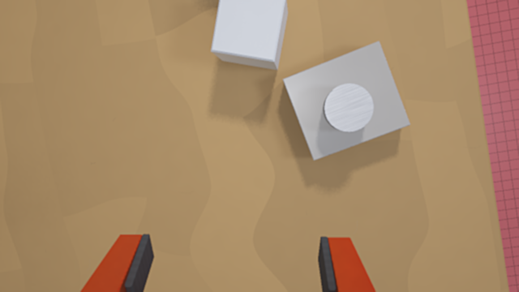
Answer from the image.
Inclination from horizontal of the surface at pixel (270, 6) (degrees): 0
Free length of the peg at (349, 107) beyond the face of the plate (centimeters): 2.2
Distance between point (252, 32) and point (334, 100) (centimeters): 7.1
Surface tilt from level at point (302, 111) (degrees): 0
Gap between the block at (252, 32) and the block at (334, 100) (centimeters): 1.1
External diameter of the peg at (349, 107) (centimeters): 3.2
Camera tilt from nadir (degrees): 7
